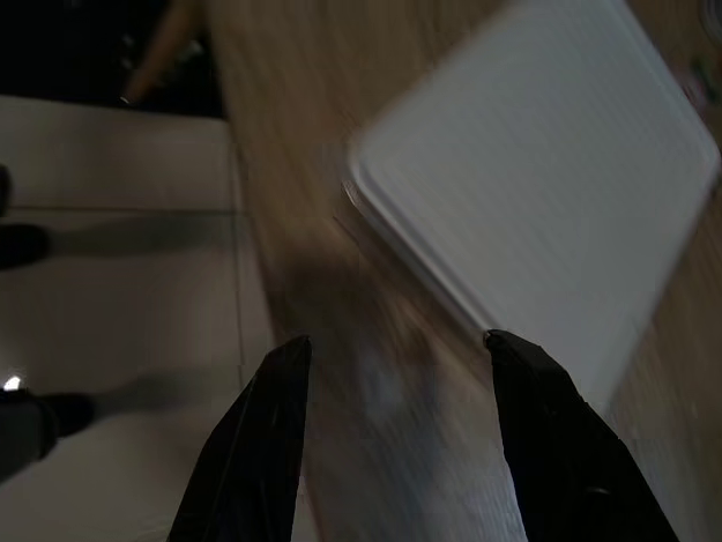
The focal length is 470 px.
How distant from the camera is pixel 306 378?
10.3 cm

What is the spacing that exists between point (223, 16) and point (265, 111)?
55 millimetres

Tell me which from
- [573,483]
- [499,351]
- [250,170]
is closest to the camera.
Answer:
[573,483]

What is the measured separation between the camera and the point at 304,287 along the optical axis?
20.7 centimetres

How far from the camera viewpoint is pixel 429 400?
22.2 cm

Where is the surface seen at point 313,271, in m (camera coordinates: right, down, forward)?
(-0.021, 0.000, 0.209)

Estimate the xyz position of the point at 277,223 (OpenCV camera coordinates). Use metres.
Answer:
(-0.037, -0.021, 0.208)

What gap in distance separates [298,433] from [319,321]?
118mm

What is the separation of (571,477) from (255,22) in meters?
0.243

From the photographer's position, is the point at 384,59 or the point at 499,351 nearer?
the point at 499,351

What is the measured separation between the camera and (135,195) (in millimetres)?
846

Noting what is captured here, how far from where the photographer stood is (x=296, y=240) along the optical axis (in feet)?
0.686

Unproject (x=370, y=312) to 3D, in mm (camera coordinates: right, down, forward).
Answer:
(4, 19, 214)

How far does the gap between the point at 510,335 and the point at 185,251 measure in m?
0.830

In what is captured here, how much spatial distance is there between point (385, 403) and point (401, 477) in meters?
0.034

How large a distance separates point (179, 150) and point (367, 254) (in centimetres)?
76.8

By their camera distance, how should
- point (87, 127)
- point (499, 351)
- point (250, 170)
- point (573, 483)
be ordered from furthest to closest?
point (87, 127) → point (250, 170) → point (499, 351) → point (573, 483)

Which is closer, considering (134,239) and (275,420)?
(275,420)

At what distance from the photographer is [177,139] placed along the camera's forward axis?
34.18 inches

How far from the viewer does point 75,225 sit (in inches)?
32.20

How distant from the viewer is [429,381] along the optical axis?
0.222 m

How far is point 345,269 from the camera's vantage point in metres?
0.213

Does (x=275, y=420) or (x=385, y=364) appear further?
(x=385, y=364)
